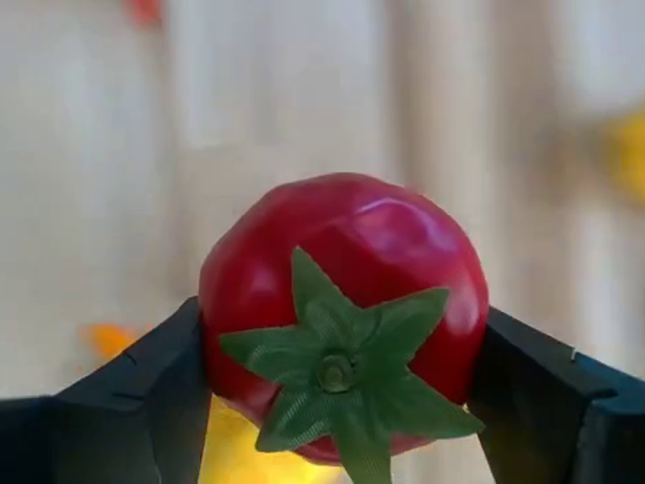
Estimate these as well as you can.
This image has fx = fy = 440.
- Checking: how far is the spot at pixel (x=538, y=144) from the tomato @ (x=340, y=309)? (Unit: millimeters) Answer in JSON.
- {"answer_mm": 167}
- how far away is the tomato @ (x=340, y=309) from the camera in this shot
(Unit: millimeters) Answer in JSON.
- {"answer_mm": 80}
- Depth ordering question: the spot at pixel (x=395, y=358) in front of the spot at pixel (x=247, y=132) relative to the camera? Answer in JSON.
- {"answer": true}
